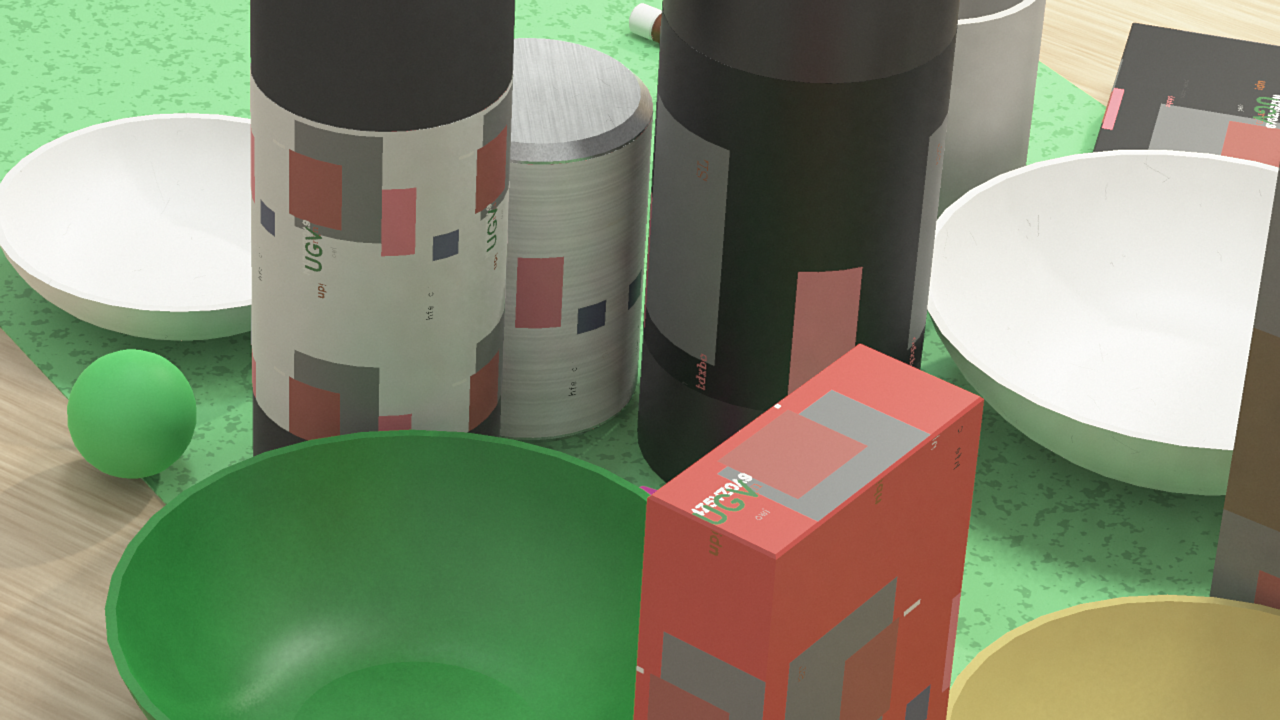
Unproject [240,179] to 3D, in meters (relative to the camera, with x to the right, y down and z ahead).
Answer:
(-0.137, -0.062, 1.336)

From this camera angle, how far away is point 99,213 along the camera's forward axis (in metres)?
1.32

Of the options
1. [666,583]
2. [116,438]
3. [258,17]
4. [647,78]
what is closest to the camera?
[666,583]

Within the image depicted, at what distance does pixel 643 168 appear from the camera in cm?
120.4

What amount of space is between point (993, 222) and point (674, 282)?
6.06 inches

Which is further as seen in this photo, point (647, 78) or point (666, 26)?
point (647, 78)

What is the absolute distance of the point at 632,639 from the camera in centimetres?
111.9

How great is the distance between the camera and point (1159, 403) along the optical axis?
1.27 metres

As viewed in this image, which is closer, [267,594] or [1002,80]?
[267,594]

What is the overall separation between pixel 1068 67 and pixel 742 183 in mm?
346

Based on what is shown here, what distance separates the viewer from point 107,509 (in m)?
1.20

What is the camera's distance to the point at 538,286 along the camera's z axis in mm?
1200

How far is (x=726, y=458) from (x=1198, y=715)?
0.24 meters

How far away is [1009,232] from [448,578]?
0.26m

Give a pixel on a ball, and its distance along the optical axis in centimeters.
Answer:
(131, 414), 118.4 centimeters

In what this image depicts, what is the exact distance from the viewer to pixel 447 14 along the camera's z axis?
1084 millimetres

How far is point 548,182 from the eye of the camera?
3.870 ft

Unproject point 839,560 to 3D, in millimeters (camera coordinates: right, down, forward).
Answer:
(48, 48, 939)
